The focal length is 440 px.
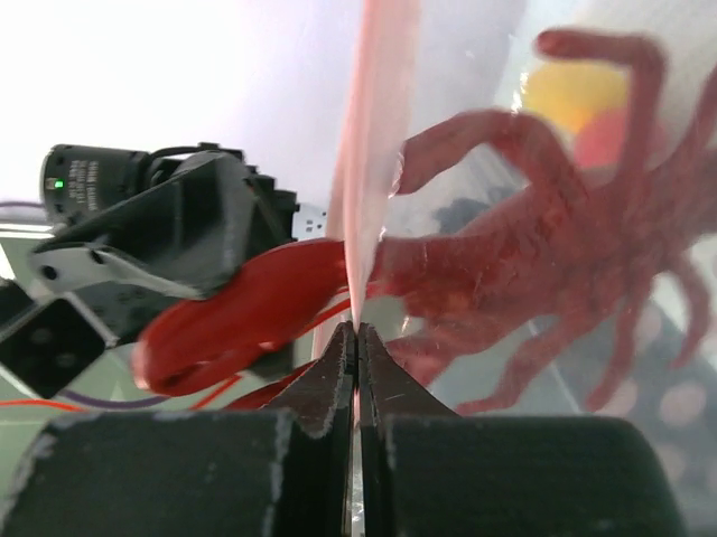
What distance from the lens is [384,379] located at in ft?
0.290

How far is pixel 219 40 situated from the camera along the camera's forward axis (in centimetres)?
69.8

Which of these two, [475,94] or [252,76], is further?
[475,94]

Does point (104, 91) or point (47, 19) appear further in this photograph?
point (104, 91)

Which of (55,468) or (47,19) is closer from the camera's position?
(55,468)

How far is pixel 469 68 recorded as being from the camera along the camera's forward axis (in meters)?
0.784

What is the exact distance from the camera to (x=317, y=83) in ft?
2.512

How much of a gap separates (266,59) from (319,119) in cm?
13.6

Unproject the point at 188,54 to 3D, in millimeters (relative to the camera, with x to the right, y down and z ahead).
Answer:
(-283, -347, 706)

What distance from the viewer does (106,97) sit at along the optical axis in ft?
2.397

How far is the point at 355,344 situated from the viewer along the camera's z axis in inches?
4.49

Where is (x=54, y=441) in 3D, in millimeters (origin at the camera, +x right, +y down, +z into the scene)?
(-23, 13, 33)

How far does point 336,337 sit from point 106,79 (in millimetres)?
797

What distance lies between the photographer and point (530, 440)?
0.032m

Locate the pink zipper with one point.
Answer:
(374, 134)

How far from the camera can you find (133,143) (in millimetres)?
784

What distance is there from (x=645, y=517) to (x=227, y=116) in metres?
0.845

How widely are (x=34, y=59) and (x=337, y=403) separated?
0.868 metres
